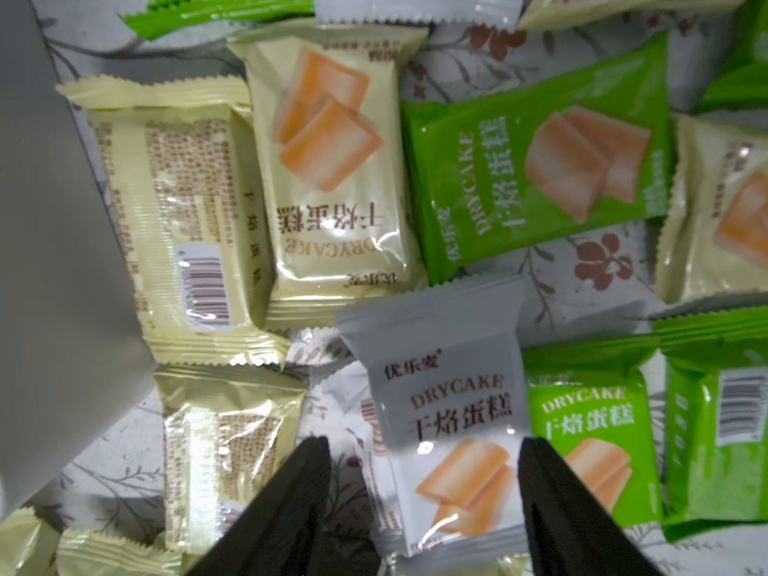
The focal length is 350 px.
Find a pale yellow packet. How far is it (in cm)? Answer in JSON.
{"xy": [176, 139], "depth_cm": 9.8}
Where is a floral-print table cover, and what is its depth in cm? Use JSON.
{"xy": [578, 264], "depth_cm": 12.0}
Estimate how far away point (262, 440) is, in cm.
12.8
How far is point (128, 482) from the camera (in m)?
0.152
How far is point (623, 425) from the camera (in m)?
0.119
